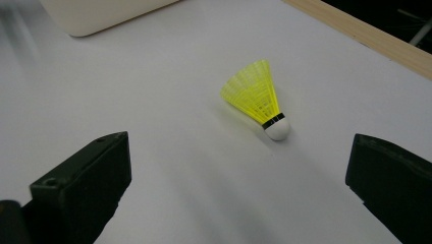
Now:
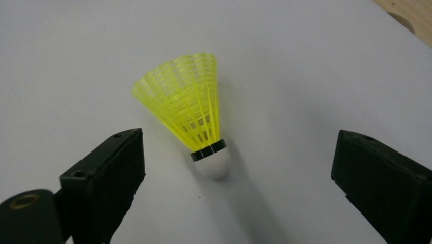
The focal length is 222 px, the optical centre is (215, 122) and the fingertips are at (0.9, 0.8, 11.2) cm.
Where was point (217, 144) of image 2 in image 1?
[278, 115]
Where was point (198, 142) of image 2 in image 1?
[265, 117]
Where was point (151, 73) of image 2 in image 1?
[231, 79]
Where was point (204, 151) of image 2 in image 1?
[271, 120]
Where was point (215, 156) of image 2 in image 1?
[278, 123]
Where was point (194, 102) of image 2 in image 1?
[261, 90]
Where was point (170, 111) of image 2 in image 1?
[246, 100]
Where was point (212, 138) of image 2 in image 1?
[274, 112]
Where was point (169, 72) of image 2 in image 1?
[242, 76]
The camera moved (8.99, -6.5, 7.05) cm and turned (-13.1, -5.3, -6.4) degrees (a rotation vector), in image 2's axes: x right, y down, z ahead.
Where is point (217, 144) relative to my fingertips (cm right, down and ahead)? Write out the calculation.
Match in image 1: (278, 115)
Lens distortion: small
Without the rotation = (278, 115) rotated by (13.1, 5.3, 6.4) degrees = (307, 71)
Disparity in x = 307 - 217 = 90 px
Pixels from centre = 307 - 215 = 92 px
Depth = (focal length * move right - pixels from centre * move ahead) / disparity = (222 * 8.99 - 92 * 7.05) / 90 = (1995.78 - 648.6) / 90 = 1347.18 / 90 = 15.0 cm
Right of the camera = (x - centre x) * depth / focal length = (217 - 215) * 15.0 / 222 = 0.1 cm
Down from the camera = (y - centre y) * depth / focal length = (144 - 122) * 15.0 / 222 = 1.5 cm
Offset = (right, down, depth) - fingertips = (0.1, 1.5, 15.0) - (0.9, 0.8, 11.2) = (-0.8, 0.7, 3.8) cm
If I closed now, would that point be between the fingertips? no
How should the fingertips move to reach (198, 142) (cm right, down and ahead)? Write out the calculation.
Match in image 1: (265, 117)
Lens distortion: small
Without the rotation = (265, 117) rotated by (13.1, 5.3, 6.4) degrees = (292, 72)
Disparity in x = 292 - 198 = 94 px
Pixels from centre = 292 - 215 = 77 px
Depth = (focal length * move right - pixels from centre * move ahead) / disparity = (222 * 8.99 - 77 * 7.05) / 94 = (1995.78 - 542.85) / 94 = 1452.93 / 94 = 15.5 cm
Right of the camera = (x - centre x) * depth / focal length = (198 - 215) * 15.5 / 222 = -1.2 cm
Down from the camera = (y - centre y) * depth / focal length = (142 - 122) * 15.5 / 222 = 1.4 cm
Offset = (right, down, depth) - fingertips = (-1.2, 1.4, 15.5) - (0.9, 0.8, 11.2) = (-2.1, 0.6, 4.3) cm
If I closed now, would that point be between the fingertips? no
